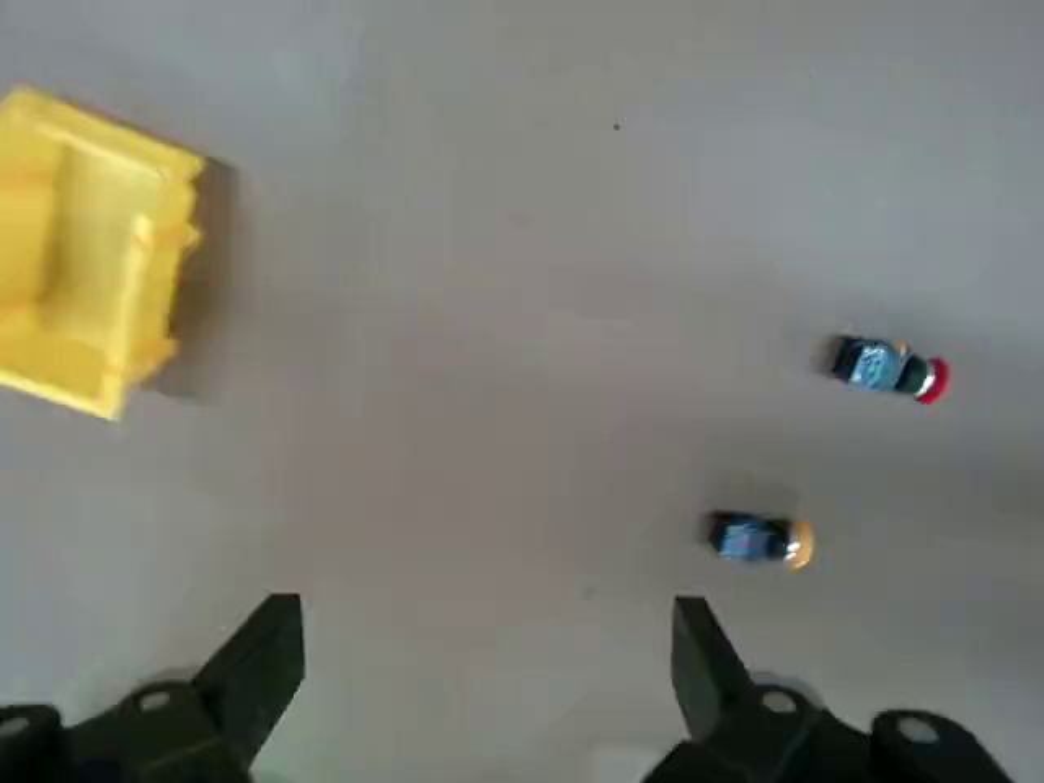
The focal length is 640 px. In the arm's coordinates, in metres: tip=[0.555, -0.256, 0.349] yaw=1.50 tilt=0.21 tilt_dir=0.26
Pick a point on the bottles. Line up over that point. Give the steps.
Bottles: pixel (760, 537)
Going straight down, the gripper lands at: (490, 322)
Offset right in the picture ≈ 0.227 m
Offset up in the picture ≈ -0.185 m
Picture right, in the arm's axes = (cos(yaw), sin(yaw)) = (cos(1.50), sin(1.50)) = (0.071, 0.997)
Picture up, in the arm's axes = (-sin(yaw), cos(yaw)) = (-0.997, 0.071)
Move = offset right × picture right + offset up × picture up = 0.227 × (0.071, 0.997) + (-0.185) × (-0.997, 0.071) = (0.201, 0.213) m
Target = tip + move = (0.555, -0.256) + (0.201, 0.213) = (0.756, -0.043) m
Distance to move = √(0.201² + 0.213²) = 0.293 m
Already lined up (within 0.02 m)? 0.293 ≥ 0.02, so no
